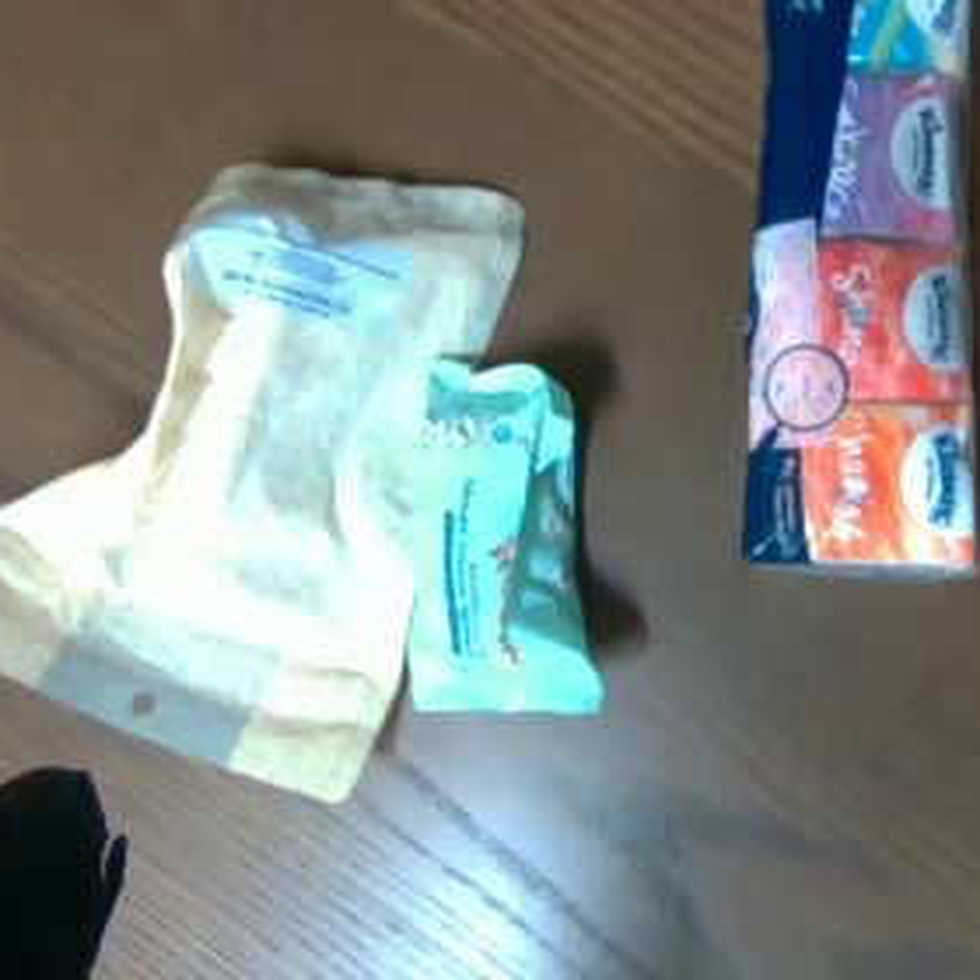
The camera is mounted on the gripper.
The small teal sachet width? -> My estimate is 60 mm.
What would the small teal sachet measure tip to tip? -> I'd guess 121 mm.
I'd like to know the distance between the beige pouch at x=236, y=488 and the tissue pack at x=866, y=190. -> Just about 236 mm.
